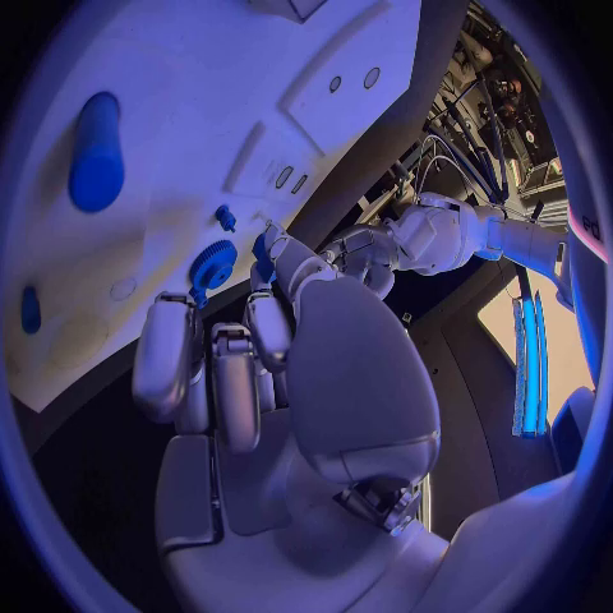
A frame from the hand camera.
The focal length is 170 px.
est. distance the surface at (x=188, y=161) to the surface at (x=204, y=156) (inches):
0.4
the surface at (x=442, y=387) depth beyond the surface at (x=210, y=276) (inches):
51.5
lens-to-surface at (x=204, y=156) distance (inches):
3.2
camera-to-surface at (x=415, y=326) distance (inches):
107.8
